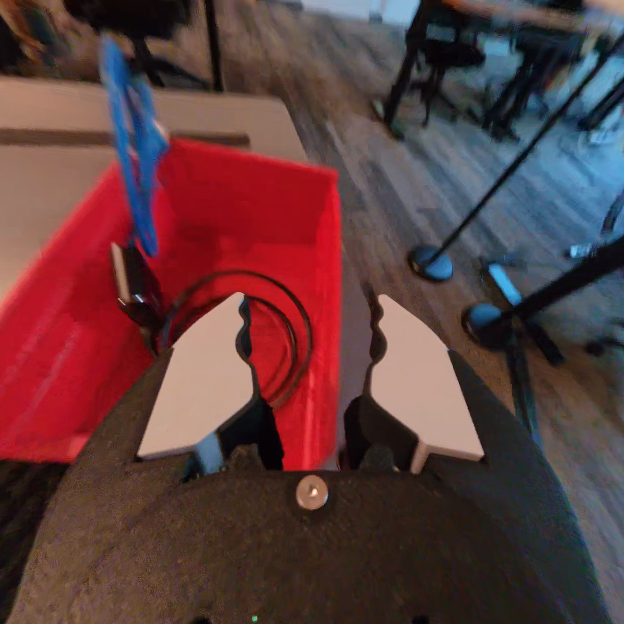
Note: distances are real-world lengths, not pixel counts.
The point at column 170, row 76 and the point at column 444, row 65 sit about 1.99 metres from each other.
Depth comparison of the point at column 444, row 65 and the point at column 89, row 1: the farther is the point at column 444, row 65.
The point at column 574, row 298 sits 1.46 metres from the camera.
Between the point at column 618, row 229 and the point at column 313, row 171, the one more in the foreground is the point at column 313, row 171.
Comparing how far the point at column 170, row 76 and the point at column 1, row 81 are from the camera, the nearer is the point at column 1, row 81.
